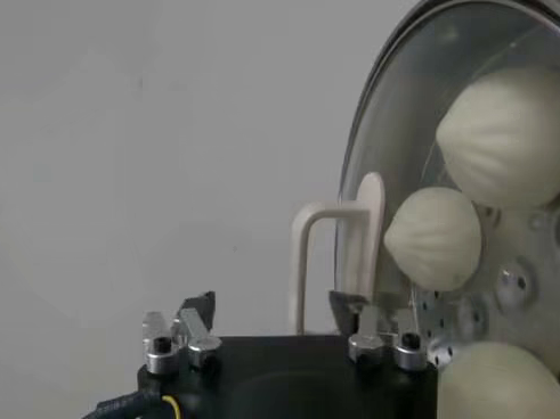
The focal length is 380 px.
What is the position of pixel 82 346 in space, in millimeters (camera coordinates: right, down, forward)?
(-296, 206, 538)

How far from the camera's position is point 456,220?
25.5 cm

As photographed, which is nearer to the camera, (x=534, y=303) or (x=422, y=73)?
(x=534, y=303)

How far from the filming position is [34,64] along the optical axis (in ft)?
1.577

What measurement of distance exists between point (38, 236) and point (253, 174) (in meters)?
0.320

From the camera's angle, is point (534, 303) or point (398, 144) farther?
point (398, 144)

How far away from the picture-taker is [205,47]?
1.609 ft

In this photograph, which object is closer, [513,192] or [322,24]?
[513,192]

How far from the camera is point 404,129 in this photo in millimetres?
306

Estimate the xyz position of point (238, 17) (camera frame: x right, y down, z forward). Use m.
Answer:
(-0.054, -0.249, 0.488)

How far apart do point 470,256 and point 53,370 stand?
58.9cm

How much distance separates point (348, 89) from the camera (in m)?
0.514

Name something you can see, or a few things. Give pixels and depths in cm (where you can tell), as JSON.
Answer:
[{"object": "cover", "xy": [406, 104], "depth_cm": 28.9}, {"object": "handle", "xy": [299, 262]}]

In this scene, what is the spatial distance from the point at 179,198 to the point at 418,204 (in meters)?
0.338

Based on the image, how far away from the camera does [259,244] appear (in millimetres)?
536

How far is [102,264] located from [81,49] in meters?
0.295

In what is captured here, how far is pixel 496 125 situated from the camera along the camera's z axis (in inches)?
7.72

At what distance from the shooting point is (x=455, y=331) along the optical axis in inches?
11.17
